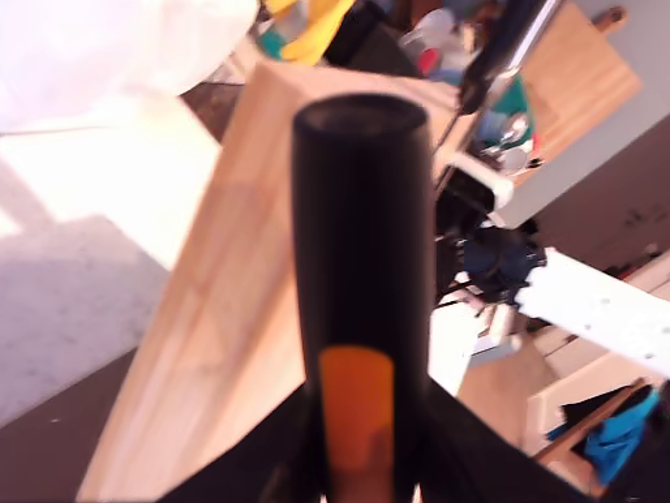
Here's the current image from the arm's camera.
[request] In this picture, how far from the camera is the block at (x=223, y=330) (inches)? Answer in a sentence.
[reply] Along the camera's viewing axis, the block at (x=223, y=330) is 6.8 inches out.
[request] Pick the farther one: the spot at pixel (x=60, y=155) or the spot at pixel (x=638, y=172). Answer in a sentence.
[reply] Of the spot at pixel (x=60, y=155) and the spot at pixel (x=638, y=172), the one sitting further away is the spot at pixel (x=638, y=172).
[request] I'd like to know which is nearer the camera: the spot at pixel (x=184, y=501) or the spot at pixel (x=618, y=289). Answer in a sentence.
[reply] Of the spot at pixel (x=184, y=501) and the spot at pixel (x=618, y=289), the one in front from the camera's view is the spot at pixel (x=184, y=501).
